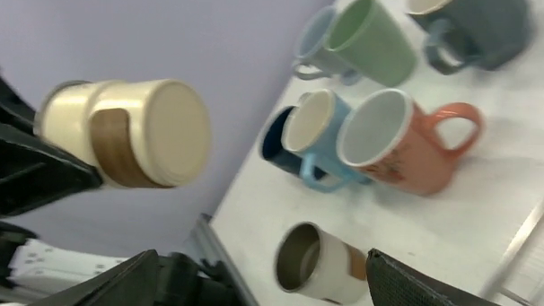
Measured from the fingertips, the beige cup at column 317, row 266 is 207mm away.
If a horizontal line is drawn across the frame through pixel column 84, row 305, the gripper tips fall above it.
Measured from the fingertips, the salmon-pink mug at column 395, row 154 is 199mm away.
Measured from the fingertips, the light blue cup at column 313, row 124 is 309mm away.
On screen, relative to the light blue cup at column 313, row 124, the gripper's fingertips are lower.
